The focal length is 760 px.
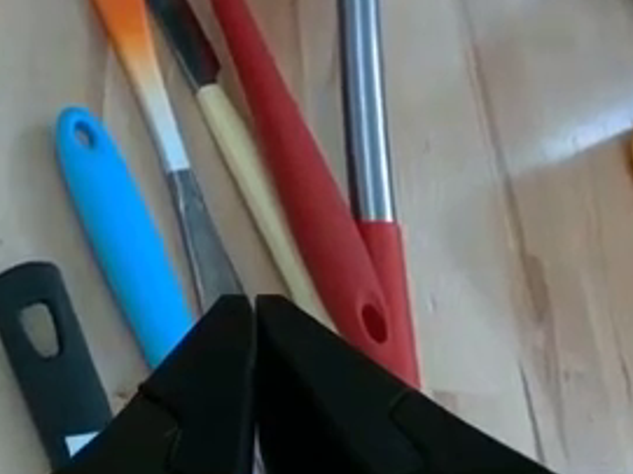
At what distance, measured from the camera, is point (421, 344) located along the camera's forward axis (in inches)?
11.87

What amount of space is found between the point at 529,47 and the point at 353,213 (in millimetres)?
184

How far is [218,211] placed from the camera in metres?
0.280

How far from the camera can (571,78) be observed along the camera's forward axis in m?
0.420

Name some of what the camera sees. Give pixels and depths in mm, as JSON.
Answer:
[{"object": "orange-tipped knife", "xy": [157, 96], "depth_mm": 285}]

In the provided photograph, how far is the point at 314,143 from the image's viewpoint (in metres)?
0.286

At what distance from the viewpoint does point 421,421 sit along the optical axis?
0.071 meters

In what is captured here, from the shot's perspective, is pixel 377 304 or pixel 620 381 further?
pixel 620 381

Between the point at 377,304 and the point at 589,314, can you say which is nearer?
the point at 377,304

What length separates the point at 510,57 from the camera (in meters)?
0.404

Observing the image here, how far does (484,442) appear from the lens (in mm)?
68

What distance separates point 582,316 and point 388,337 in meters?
0.121

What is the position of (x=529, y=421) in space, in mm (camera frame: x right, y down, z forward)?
(80, 71, 312)

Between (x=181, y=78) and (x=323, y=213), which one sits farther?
(x=181, y=78)

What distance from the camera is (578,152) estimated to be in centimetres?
39.6

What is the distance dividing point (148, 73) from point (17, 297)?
108 mm

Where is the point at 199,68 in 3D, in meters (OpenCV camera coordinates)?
(-0.047, -0.067, 0.297)

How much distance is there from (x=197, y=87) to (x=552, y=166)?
0.182 m
